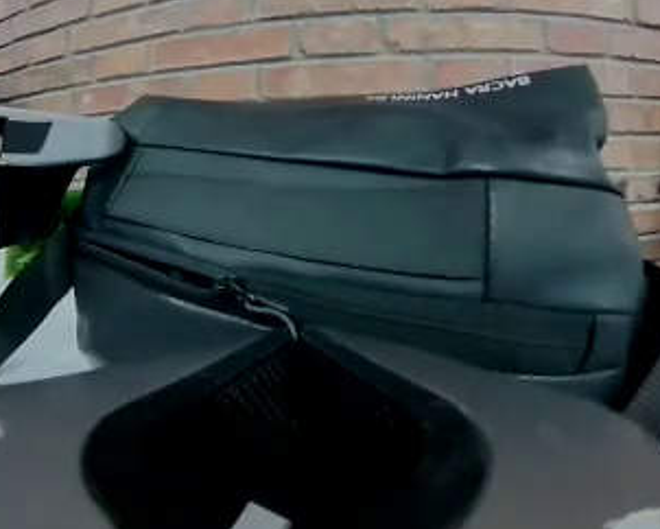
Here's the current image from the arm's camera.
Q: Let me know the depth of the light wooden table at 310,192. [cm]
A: I don't see the light wooden table anywhere in the frame.
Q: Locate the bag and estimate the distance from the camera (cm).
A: 372,204, 12.4 centimeters
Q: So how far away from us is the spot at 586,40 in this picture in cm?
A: 34.7 centimeters
